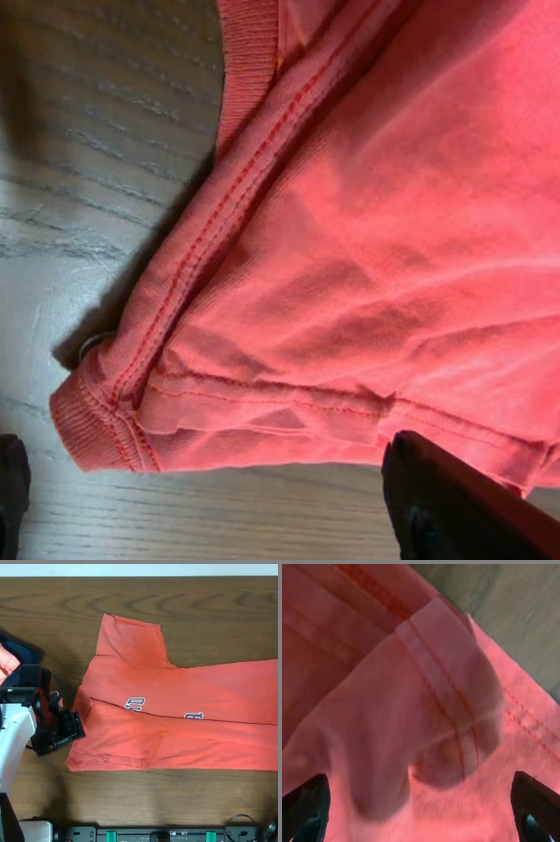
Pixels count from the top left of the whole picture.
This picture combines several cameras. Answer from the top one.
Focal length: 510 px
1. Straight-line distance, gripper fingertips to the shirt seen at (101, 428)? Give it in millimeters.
I estimate 60 mm.
